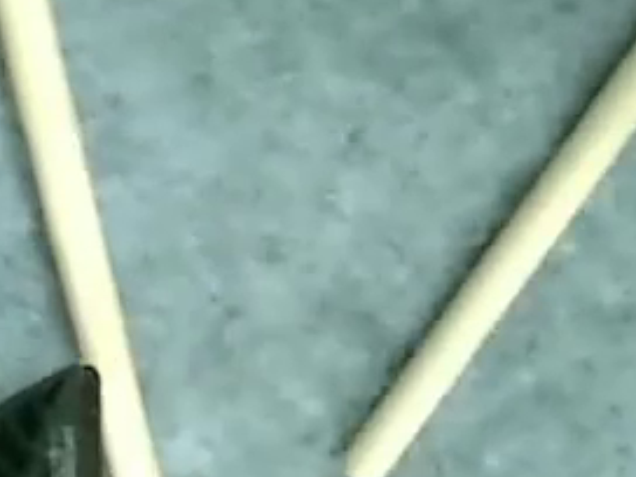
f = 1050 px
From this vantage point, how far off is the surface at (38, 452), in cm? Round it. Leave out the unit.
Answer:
11
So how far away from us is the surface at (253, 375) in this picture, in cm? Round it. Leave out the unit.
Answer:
14
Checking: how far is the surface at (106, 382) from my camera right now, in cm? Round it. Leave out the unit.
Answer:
13
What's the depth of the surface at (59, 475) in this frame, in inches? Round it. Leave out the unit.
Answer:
4
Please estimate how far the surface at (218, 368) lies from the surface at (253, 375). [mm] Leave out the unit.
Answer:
5
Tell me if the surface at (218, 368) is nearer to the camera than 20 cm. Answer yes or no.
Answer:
yes
